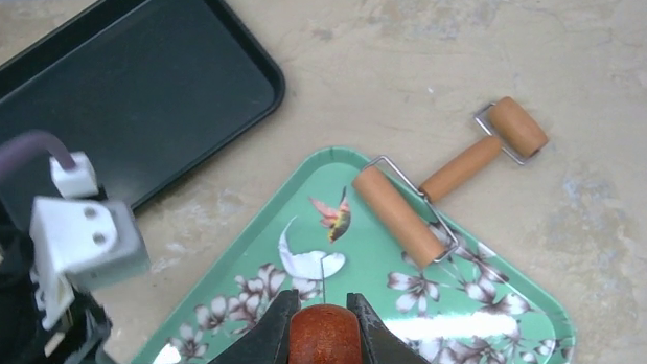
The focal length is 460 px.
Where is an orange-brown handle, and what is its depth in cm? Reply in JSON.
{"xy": [481, 153], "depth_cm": 44.1}
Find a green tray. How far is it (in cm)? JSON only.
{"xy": [478, 319], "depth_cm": 42.7}
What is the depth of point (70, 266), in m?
0.232
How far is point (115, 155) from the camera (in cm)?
49.5
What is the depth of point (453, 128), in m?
0.471
